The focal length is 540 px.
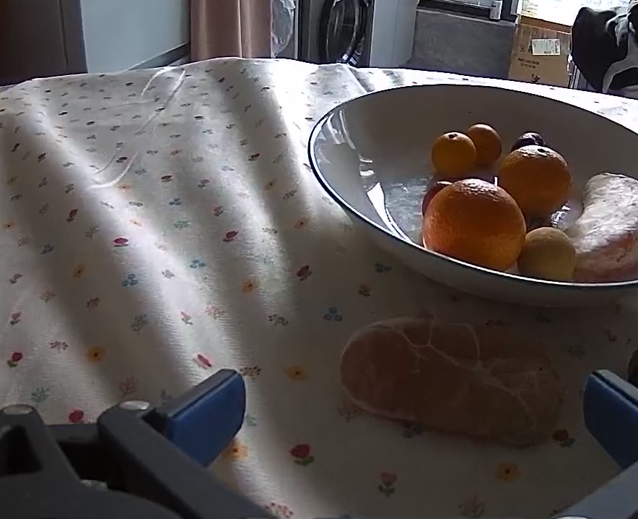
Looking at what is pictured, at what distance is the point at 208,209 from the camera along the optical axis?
0.903 ft

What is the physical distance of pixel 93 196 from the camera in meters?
0.262

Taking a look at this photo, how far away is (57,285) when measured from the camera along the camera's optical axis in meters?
0.227

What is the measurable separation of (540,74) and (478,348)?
238.4 cm

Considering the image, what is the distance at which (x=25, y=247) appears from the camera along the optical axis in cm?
24.9

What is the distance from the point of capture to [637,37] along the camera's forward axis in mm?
964

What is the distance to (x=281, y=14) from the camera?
1.412 metres

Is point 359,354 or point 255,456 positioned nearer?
point 255,456

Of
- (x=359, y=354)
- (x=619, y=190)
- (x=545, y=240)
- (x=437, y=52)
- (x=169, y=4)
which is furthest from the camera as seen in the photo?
(x=437, y=52)

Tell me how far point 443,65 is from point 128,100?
2544 mm

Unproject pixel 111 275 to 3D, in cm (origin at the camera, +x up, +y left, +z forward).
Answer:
(-0.7, 8.9, 21.7)

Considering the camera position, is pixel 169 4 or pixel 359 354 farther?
pixel 169 4

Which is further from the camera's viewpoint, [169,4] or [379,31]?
[379,31]

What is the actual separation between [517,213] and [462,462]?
10.1 cm

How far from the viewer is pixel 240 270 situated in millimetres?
234

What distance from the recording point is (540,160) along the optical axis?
24.9 centimetres

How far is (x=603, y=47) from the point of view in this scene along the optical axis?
1.014m

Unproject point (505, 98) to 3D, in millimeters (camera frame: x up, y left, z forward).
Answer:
(106, -119, 324)

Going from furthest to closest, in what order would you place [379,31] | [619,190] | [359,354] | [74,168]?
[379,31] > [74,168] > [619,190] > [359,354]

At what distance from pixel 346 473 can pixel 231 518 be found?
0.098 meters

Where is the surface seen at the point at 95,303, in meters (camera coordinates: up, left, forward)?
(-0.019, 0.095, 0.213)

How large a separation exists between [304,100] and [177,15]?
83.3cm

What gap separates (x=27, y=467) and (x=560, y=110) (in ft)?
1.111
